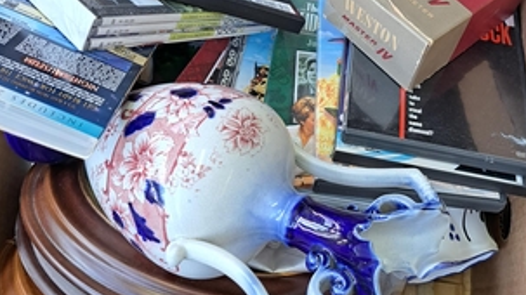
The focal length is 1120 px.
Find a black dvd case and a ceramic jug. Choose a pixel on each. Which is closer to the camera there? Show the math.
Black dvd case: pixel (450, 108), depth ~ 82.6 cm
Ceramic jug: pixel (252, 202), depth ~ 68.8 cm
Compare the depths: 68.8 < 82.6
Answer: ceramic jug
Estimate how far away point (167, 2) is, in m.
0.788
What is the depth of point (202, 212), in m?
0.678
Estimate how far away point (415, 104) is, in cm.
82.1
